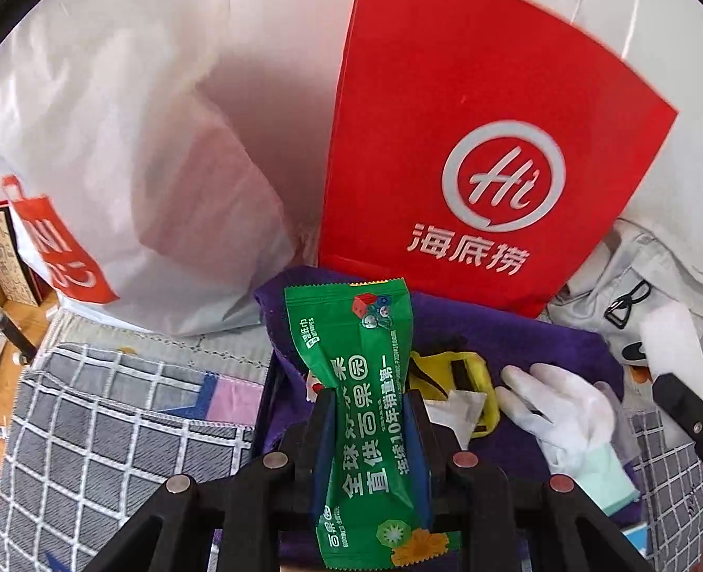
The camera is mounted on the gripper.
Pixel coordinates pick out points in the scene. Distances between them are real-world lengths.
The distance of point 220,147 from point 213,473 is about 0.21 meters.
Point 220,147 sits 0.16 meters from the camera.
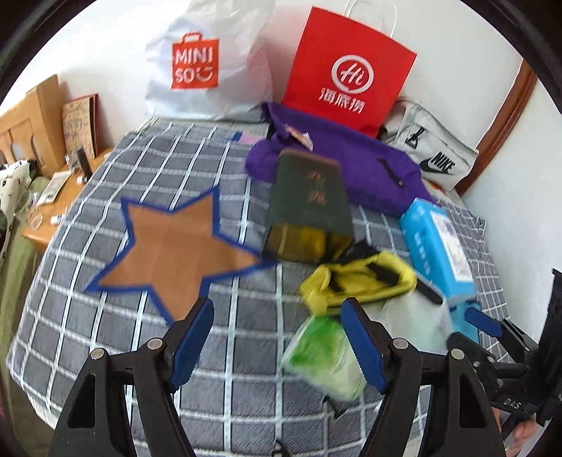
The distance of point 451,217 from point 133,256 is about 0.62 meters.
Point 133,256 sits 0.18 meters from the camera.
